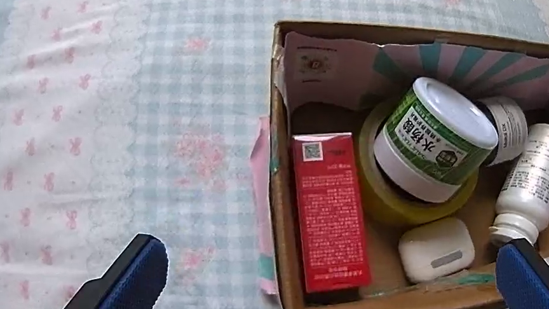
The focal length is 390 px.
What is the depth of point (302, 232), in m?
0.233
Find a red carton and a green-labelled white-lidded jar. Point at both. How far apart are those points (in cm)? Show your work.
Red carton: at (331, 213), depth: about 24.0 cm
Green-labelled white-lidded jar: at (429, 143), depth: about 22.8 cm
Offset across the image: about 7.3 cm
Depth offset = 24.0 - 22.8 = 1.2 cm
Distance = sqrt(offset across the image^2 + depth offset^2) = sqrt(7.3^2 + 1.2^2) = 7.4 cm
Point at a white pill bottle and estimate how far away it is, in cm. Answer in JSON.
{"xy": [534, 180], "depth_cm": 27.2}
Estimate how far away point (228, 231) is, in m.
0.267
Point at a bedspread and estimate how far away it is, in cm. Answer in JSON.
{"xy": [110, 25], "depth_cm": 31.6}
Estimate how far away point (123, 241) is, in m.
0.250
